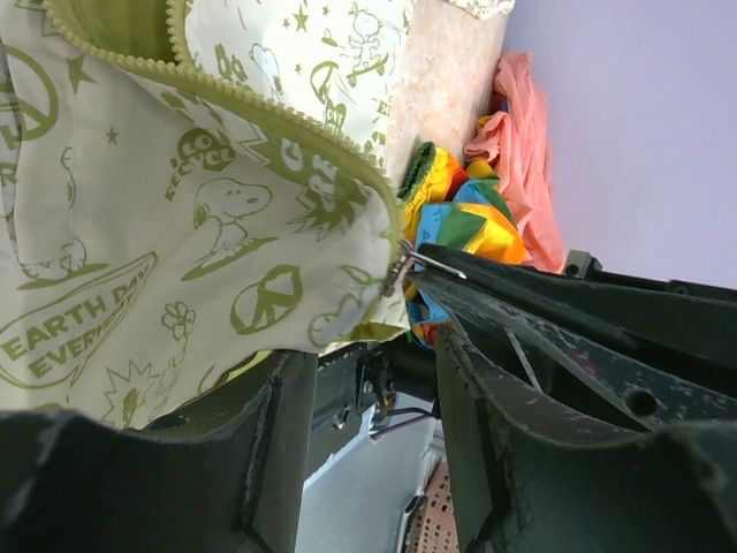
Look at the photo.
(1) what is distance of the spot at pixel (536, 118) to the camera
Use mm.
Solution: 692 mm
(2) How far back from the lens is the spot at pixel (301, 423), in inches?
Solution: 4.7 in
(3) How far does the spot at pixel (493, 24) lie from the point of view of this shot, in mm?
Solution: 647 mm
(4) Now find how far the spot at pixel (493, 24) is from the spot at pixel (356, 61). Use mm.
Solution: 421 mm
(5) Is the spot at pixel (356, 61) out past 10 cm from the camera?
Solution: yes
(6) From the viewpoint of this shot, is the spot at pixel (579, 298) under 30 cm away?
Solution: yes
